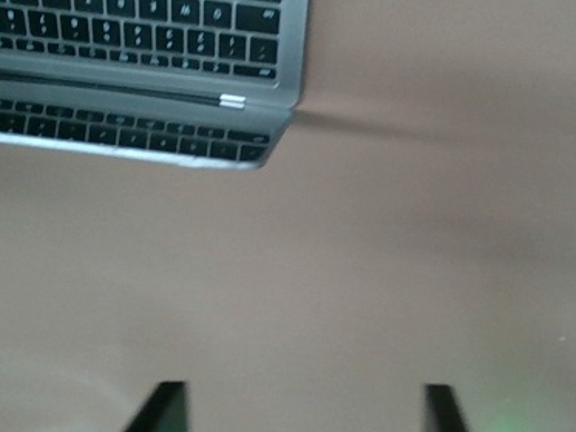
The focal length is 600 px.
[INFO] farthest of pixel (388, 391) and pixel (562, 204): Pixel (388, 391)
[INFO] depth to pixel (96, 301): 48 centimetres
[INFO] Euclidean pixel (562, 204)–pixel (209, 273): 26 centimetres
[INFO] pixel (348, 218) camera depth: 42 centimetres
